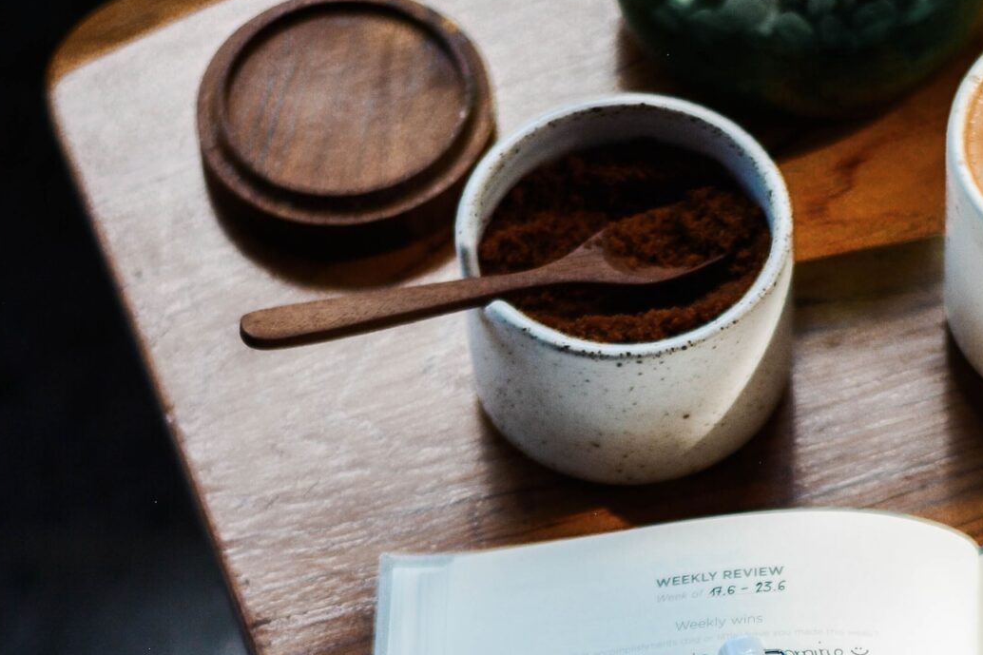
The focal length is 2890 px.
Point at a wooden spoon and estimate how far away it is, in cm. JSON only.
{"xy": [454, 295], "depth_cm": 72.4}
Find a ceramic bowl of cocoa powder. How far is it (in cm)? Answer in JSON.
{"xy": [627, 339], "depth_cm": 72.9}
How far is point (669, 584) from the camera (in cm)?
72.7
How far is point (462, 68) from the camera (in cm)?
81.7
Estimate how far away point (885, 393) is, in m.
0.782
